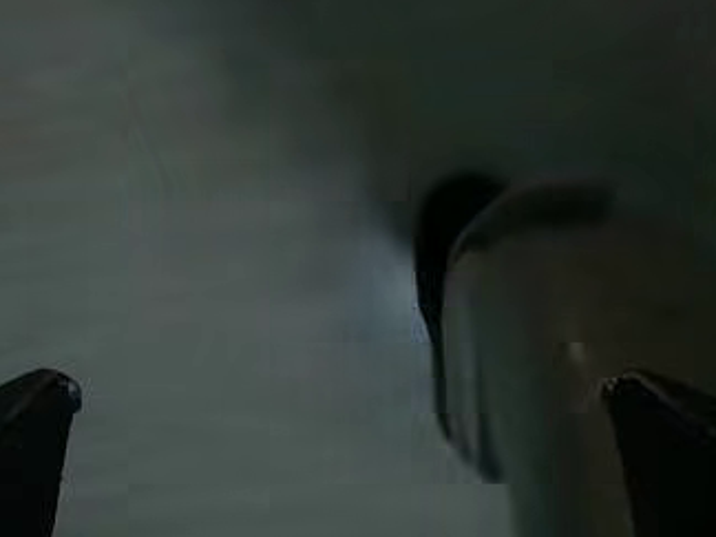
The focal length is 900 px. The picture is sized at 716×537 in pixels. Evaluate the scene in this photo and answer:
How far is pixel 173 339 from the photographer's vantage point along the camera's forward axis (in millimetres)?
627

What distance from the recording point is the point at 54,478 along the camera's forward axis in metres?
0.097

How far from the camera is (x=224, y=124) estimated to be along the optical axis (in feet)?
1.978

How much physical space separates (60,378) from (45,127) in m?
0.531

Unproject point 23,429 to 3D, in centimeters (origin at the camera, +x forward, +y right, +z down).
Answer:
(8.8, -3.4, 1.6)

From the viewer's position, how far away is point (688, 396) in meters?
0.102

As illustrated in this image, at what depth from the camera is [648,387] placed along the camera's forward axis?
0.107 meters

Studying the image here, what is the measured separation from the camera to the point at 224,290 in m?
0.618

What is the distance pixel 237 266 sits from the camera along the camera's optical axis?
615 millimetres

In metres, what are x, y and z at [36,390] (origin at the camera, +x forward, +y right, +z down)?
(0.094, -0.034, 0.013)

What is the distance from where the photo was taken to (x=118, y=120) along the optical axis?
1.951ft

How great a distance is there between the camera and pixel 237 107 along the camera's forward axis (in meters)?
0.601

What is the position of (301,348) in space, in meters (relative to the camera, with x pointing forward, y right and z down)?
(0.628, -0.040, 0.056)
